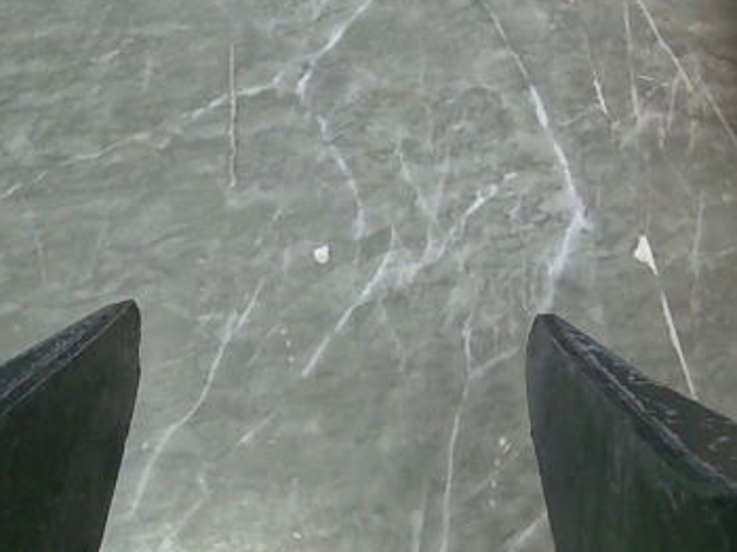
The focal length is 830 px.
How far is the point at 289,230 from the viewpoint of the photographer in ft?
1.482

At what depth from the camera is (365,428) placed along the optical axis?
0.405 metres

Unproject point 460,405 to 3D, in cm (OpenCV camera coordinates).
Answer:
(4.5, 6.3, 41.1)

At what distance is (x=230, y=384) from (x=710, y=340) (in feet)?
0.814

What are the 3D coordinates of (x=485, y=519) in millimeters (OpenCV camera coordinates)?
(54, 112, 388)

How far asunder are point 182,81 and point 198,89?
0.042ft

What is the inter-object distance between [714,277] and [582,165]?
9.5 centimetres

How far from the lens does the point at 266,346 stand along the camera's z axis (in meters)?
0.421

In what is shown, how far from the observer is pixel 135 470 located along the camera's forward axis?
0.392 m

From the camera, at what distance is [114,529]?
1.249 ft

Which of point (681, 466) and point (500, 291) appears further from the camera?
point (500, 291)

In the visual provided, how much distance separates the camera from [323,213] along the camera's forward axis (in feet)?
1.500

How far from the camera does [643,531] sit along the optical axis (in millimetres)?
88

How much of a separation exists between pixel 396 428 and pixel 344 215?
12.2cm

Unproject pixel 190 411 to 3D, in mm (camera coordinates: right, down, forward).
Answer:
(-87, 66, 406)

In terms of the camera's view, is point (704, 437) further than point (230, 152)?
No

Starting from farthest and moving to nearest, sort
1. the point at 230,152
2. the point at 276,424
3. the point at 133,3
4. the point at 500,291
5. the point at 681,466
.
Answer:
1. the point at 133,3
2. the point at 230,152
3. the point at 500,291
4. the point at 276,424
5. the point at 681,466

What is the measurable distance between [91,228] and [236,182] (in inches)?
3.27

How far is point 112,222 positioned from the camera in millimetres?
450

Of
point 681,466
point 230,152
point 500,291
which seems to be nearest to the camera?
point 681,466

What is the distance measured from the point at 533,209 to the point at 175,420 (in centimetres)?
22.2

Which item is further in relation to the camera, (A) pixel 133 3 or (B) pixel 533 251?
(A) pixel 133 3

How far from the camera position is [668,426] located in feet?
0.303
